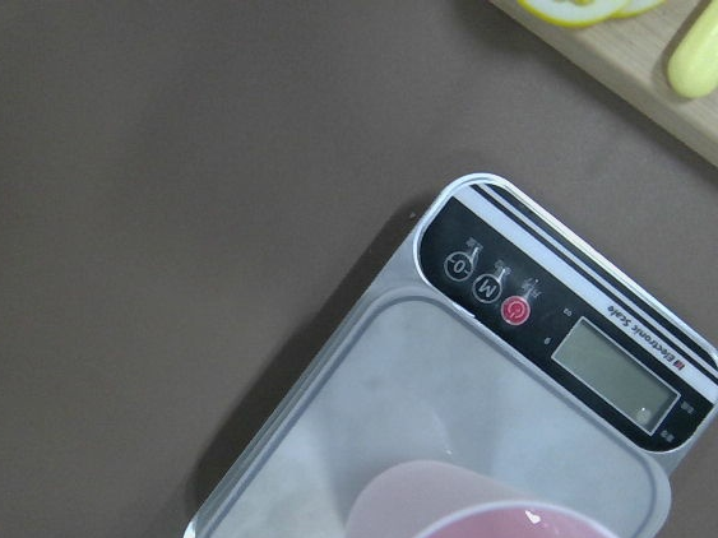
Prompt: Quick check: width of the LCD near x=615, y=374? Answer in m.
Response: 0.020m

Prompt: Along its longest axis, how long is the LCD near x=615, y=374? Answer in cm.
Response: 5.3cm

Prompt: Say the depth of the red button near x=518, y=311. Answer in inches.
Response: 9.4in

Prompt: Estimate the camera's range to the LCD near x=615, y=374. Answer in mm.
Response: 242mm

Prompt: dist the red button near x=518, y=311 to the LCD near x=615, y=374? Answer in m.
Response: 0.048m

